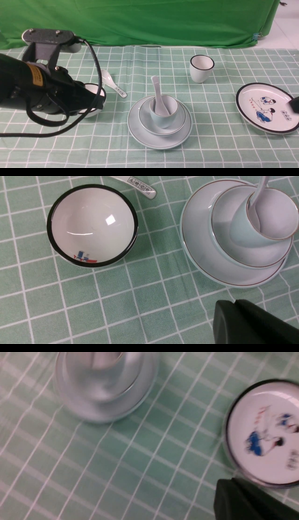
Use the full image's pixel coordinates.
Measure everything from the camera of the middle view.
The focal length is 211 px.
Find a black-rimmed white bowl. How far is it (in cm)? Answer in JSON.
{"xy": [92, 222], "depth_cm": 29.9}
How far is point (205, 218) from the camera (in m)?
0.340
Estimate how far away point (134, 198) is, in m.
0.343
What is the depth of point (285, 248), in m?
0.319
